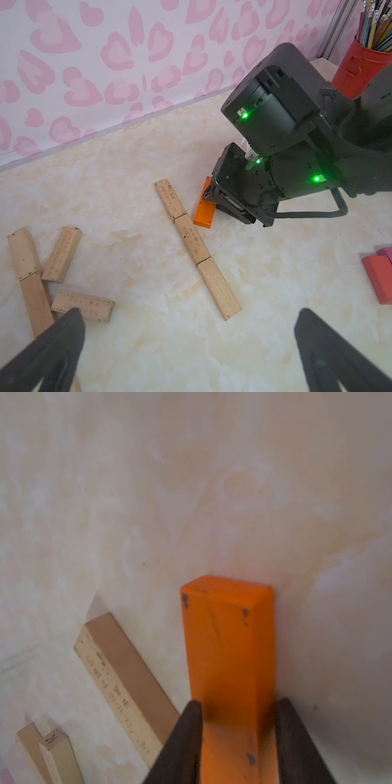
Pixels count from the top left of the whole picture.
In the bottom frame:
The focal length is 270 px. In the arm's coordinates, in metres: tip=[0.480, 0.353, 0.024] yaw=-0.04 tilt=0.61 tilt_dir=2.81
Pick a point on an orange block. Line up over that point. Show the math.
Orange block: at (229, 655)
Going straight down, the gripper lands at: (236, 716)
Offset right in the picture ≈ 0.001 m
Offset up in the picture ≈ 0.026 m
Picture right, in the arm's axes = (cos(yaw), sin(yaw)) = (cos(-0.04), sin(-0.04)) = (0.999, -0.040)
Picture up, in the arm's axes = (-sin(yaw), cos(yaw)) = (0.040, 0.999)
Move = offset right · picture right + offset up · picture up = 0.001 · (0.999, -0.040) + 0.026 · (0.040, 0.999) = (0.002, 0.026) m
Goal = tip + move = (0.480, 0.353) + (0.002, 0.026) = (0.482, 0.379) m
Length of the move = √(0.002² + 0.026²) = 0.026 m
Lined up before moving (within 0.02 m)? 0.026 ≥ 0.02, so no
